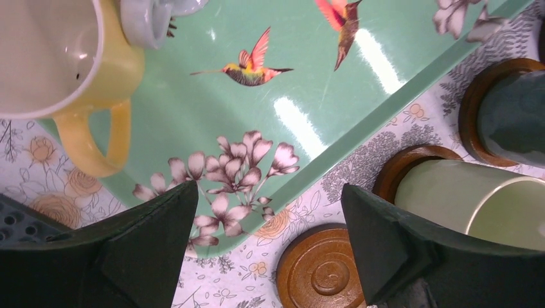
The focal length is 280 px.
Prompt: From pixel (160, 131), how far is pixel (380, 64) in millimetres? Tell me briefly.
Response: Around 203 mm.

Prompt: Find the depth of pixel (380, 64). (Unit: millimetres) Tell me briefly.
Response: Around 253 mm.

Prompt: Quick one: depth of pixel (49, 57) in millimetres? Tell me briefly.
Response: I'd say 206 mm.

Prompt: Range to pixel (160, 131) in millimetres? Tell me briefly.
Response: 229 mm, roughly.

Prompt: the depth at pixel (181, 158) in millimetres? Tell me briefly.
Response: It's about 236 mm away.

Prompt: what depth is pixel (56, 179) at
(Unit: millimetres) Tell me briefly.
Response: 225 mm or so.

Prompt: From the camera's point of view, is pixel (215, 83) more than 100 mm away?
Response: Yep

Prompt: i need the depth for pixel (11, 172)
(Unit: millimetres) Tell me briefly.
Response: It's about 218 mm away.

